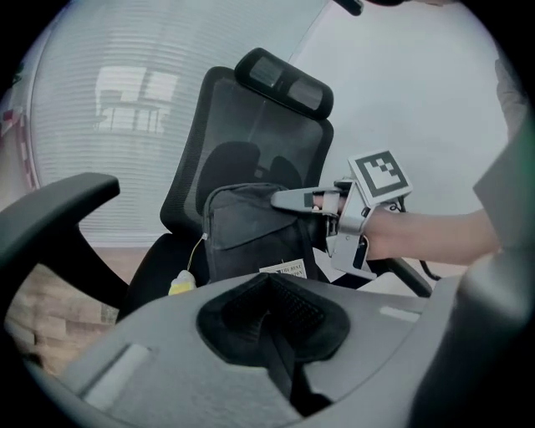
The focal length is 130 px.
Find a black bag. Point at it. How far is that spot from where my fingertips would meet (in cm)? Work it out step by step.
Where the fingertips would meet: at (276, 270), depth: about 11.0 cm
Black bag: at (252, 235), depth: about 18.0 cm
Ahead = object depth - fingertip depth = 18.0 - 11.0 = 7.0 cm
Right of the fingertips: about -3.1 cm
Down from the fingertips: about -2.0 cm
Total distance = sqrt(ahead^2 + right^2 + down^2) = sqrt(7.0^2 + (-3.1)^2 + (-2.0)^2) = 7.9 cm
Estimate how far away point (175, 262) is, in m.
0.231
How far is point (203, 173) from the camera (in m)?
0.298
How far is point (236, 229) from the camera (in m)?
0.179
